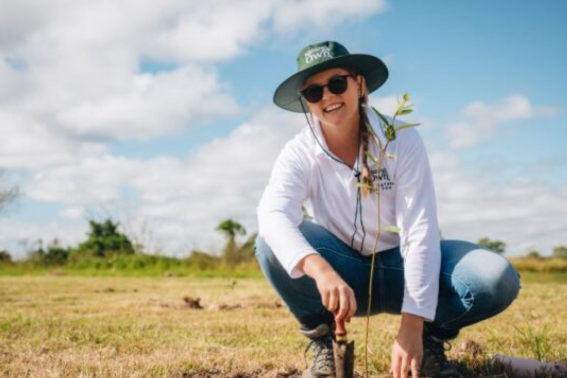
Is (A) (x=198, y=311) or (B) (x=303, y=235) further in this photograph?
(A) (x=198, y=311)

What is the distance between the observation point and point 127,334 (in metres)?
5.03

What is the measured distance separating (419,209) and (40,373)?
7.44 feet

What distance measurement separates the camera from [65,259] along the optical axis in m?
26.1

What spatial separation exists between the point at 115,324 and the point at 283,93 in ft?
11.9

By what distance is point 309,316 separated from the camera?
3349 millimetres

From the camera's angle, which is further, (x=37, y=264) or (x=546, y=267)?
(x=546, y=267)

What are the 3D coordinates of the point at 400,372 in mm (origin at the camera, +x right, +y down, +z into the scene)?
(535, 840, 2611)

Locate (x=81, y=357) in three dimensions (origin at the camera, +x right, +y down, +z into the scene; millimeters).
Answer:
(-1343, 1117, 3793)

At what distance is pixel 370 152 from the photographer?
10.3ft

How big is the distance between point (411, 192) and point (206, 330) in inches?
122

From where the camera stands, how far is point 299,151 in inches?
128

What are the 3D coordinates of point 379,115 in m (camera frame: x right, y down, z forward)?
(0.47, -0.36, 2.81)

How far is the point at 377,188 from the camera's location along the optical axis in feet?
9.70

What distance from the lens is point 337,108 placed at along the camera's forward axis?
3090 mm

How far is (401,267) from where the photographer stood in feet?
10.6

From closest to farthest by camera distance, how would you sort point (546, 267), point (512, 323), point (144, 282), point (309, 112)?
point (309, 112) → point (512, 323) → point (144, 282) → point (546, 267)

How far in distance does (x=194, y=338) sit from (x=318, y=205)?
6.90ft

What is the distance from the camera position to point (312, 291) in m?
3.22

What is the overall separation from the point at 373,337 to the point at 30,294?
8.07 meters

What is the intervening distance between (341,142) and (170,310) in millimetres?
5017

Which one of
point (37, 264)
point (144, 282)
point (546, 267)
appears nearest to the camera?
point (144, 282)

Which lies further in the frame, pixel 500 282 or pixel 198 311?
pixel 198 311
